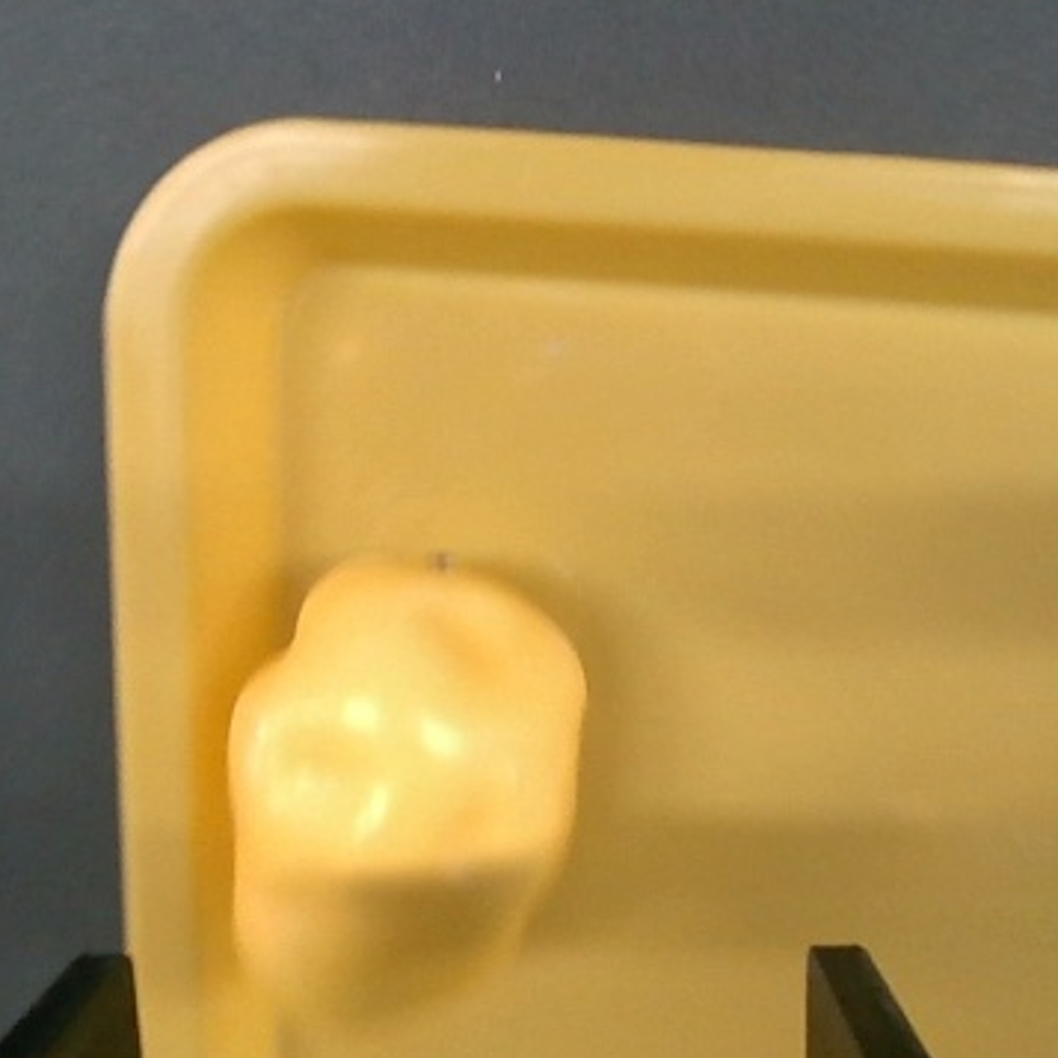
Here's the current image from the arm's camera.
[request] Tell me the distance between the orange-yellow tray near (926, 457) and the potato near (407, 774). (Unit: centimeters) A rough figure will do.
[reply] The straight-line distance between the orange-yellow tray near (926, 457) and the potato near (407, 774) is 12 centimeters.
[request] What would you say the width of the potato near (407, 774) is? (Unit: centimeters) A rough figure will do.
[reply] The real width of the potato near (407, 774) is roughly 6 centimeters.
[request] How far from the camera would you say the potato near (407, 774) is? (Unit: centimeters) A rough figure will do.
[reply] The distance from the camera to the potato near (407, 774) is 20 centimeters.
